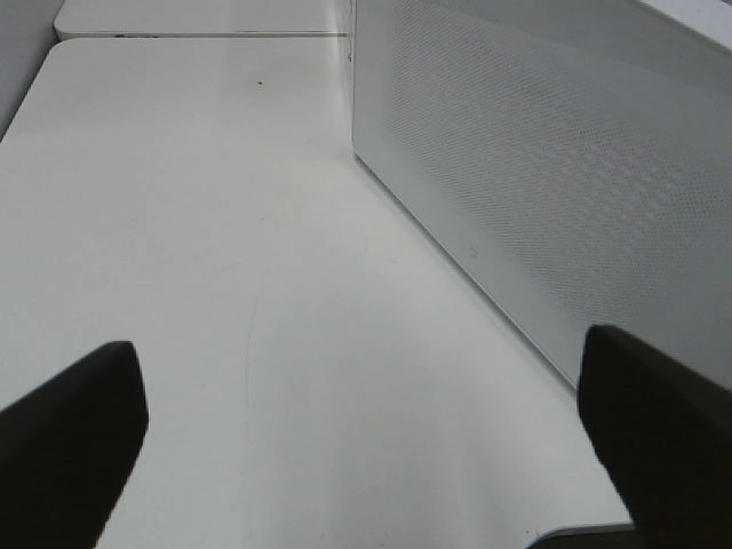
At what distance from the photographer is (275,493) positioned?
0.347 m

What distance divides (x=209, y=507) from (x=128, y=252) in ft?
0.738

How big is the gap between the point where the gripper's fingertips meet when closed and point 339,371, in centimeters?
28.8

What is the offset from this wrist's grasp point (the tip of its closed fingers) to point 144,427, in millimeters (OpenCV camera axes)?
(-47, 7, 2)

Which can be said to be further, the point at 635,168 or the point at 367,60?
the point at 367,60

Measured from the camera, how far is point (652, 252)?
28.6cm

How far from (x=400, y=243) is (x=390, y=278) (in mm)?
40

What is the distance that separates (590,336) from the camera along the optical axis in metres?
0.118

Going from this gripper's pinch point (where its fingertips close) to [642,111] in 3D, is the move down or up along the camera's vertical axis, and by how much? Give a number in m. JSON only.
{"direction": "up", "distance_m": 0.095}

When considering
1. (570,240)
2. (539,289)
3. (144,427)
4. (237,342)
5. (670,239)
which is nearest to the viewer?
(144,427)

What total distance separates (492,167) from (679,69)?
146 millimetres

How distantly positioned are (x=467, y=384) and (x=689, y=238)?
0.603 feet

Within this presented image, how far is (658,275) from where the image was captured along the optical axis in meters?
0.289

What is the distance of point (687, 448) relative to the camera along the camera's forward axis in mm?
87

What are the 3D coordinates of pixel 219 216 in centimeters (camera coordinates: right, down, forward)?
(-12.8, -2.9, 50.1)

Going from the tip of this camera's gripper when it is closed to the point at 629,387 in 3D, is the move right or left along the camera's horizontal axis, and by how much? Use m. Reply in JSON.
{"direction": "right", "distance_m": 0.048}

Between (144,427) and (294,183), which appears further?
(294,183)

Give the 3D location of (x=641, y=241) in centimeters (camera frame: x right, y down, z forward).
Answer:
(14.2, -0.4, 29.1)

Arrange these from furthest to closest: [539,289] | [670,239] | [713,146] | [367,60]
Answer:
[367,60], [539,289], [670,239], [713,146]

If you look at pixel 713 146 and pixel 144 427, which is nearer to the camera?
pixel 144 427

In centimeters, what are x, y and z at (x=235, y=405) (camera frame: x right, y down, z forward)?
(-8.7, 10.6, 38.4)

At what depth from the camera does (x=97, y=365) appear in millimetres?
104

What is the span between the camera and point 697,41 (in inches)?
8.85

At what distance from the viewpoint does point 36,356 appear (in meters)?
0.405

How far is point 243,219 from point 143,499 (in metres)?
0.238

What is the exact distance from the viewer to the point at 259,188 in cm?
52.7

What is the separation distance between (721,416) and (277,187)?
18.61 inches
